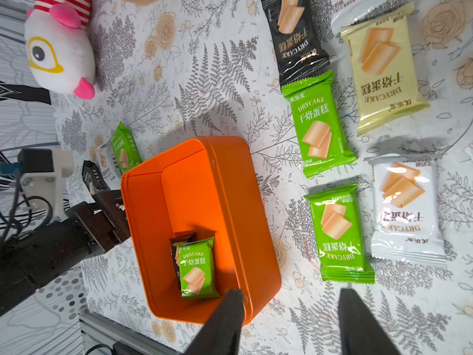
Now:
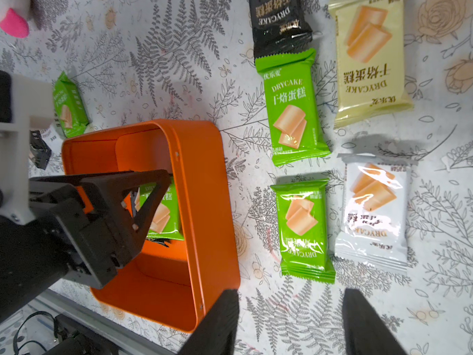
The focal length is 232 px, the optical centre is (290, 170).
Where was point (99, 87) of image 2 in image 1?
[149, 130]
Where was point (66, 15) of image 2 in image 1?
[122, 76]
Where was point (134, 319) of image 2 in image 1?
[184, 340]
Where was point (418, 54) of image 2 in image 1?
[427, 60]
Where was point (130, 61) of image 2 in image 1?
[174, 104]
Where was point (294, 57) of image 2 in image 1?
[315, 80]
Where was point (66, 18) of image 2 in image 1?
[123, 78]
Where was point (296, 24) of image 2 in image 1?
[314, 53]
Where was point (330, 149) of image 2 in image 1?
[356, 156]
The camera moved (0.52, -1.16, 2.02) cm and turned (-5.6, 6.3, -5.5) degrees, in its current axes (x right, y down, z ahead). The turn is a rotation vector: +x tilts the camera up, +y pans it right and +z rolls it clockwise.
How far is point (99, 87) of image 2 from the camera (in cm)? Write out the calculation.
In image 1: (149, 130)
Lens distortion: small, but non-square pixels can throw off triangulation
Estimated depth ≈ 30.9 cm
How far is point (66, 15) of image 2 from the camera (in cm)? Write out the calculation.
In image 1: (122, 76)
Lens distortion: small, but non-square pixels can throw off triangulation
Estimated depth ≈ 31.6 cm
